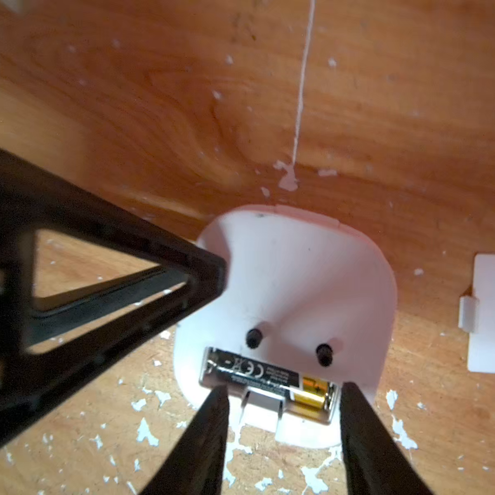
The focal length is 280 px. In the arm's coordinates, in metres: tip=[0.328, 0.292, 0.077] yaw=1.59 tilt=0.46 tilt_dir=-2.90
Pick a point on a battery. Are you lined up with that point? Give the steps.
Battery: pixel (306, 394)
Where the gripper would land: (293, 370)
Error right in the image ≈ 0.005 m
Error up in the image ≈ -0.009 m
Image right, in the arm's axes = (cos(yaw), sin(yaw)) = (cos(1.59), sin(1.59)) = (-0.019, 1.000)
Image up, in the arm's axes = (-sin(yaw), cos(yaw)) = (-1.000, -0.019)
Move = error right × image right + error up × image up = 0.005 × (-0.019, 1.000) + (-0.009) × (-1.000, -0.019) = (0.009, 0.005) m
Target = tip + move = (0.328, 0.292) + (0.009, 0.005) = (0.337, 0.297) m
Distance to move = √(0.009² + 0.005²) = 0.010 m
Lined up (within 0.02 m)? 0.010 < 0.02, so yes
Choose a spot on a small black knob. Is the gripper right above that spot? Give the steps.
Small black knob: pixel (323, 351)
Where the gripper would land: (293, 370)
Error right in the image ≈ 0.012 m
Error up in the image ≈ 0.009 m
Image right, in the arm's axes = (cos(yaw), sin(yaw)) = (cos(1.59), sin(1.59)) = (-0.019, 1.000)
Image up, in the arm's axes = (-sin(yaw), cos(yaw)) = (-1.000, -0.019)
Move = error right × image right + error up × image up = 0.012 × (-0.019, 1.000) + 0.009 × (-1.000, -0.019) = (-0.009, 0.012) m
Target = tip + move = (0.328, 0.292) + (-0.009, 0.012) = (0.319, 0.304) m
Distance to move = √((-0.009)² + 0.012²) = 0.015 m
Lined up (within 0.02 m)? 0.015 < 0.02, so yes
